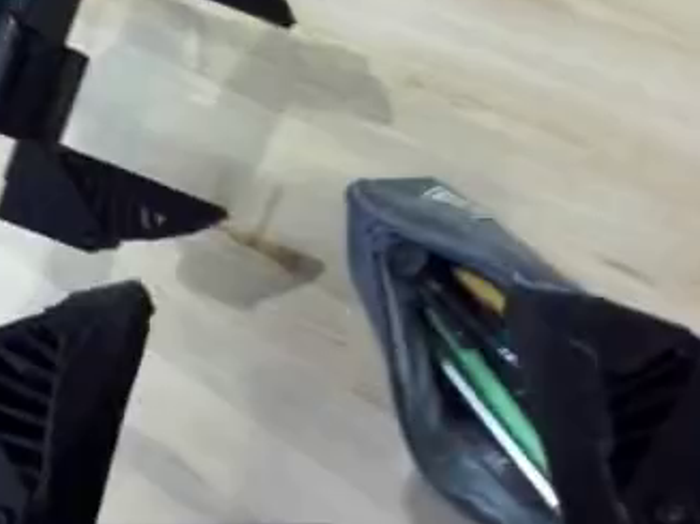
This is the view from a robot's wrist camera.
1. how much further is the point at <621, 187> than the point at <457, 501> from the cam
Around 97 mm, I think.
2. Camera-wise, the point at <613, 229> or the point at <172, 122>, which is closer?
The point at <613, 229> is in front.
3. Estimate the distance between the camera and the point at <414, 112>.
500 mm.
4. Can you measure the point at <613, 229> to the point at <172, 122>?
Looks like 308 mm.
5. distance the point at <690, 210> and the point at <621, 187>
38 mm
6. From the camera, how far is the point at <407, 518>?
Looks like 437 mm.
